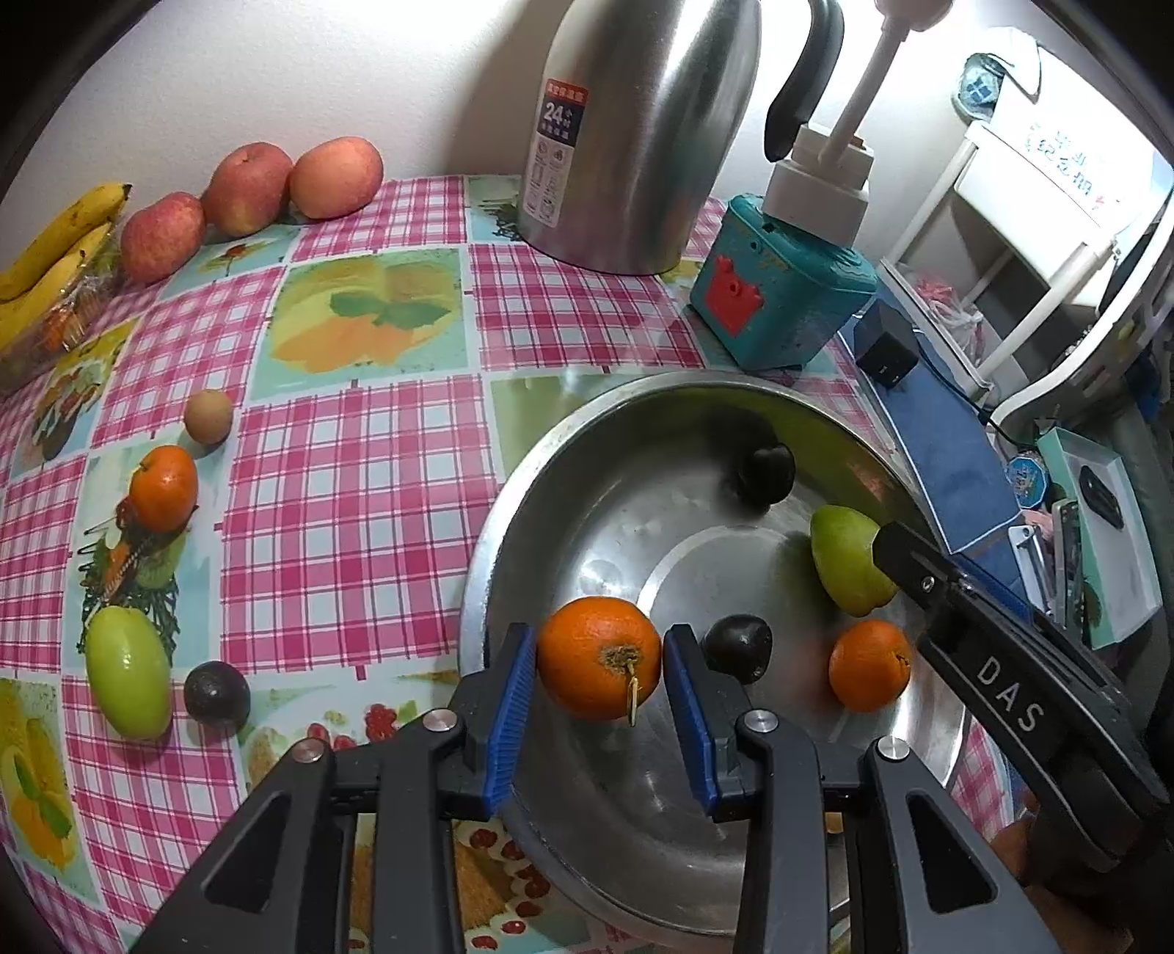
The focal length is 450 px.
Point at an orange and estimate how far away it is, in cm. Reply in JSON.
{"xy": [588, 643], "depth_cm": 10.9}
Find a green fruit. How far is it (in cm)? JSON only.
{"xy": [841, 531], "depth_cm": 17.4}
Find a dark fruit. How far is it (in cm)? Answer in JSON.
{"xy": [735, 647], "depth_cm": 15.2}
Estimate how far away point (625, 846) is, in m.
0.123
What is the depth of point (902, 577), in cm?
12.9
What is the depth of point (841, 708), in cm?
16.8
